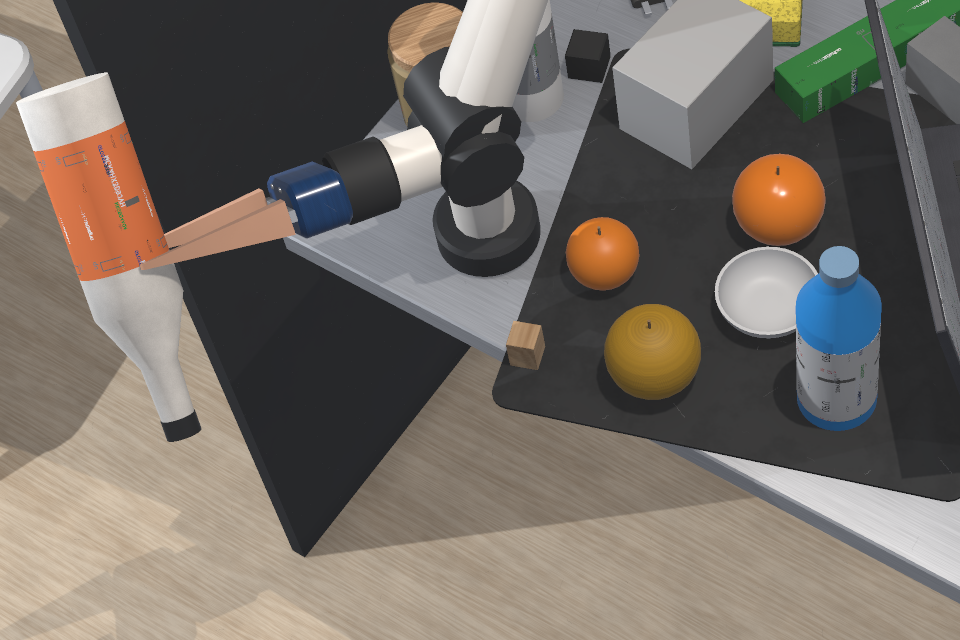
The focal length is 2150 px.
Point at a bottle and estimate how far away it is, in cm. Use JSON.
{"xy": [837, 343], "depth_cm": 167.8}
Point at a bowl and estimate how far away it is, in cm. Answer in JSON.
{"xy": [762, 290], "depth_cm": 187.1}
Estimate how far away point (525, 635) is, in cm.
261.7
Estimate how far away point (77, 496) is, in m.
2.809
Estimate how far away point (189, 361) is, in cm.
290.4
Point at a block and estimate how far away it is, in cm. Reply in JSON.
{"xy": [525, 345], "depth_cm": 183.5}
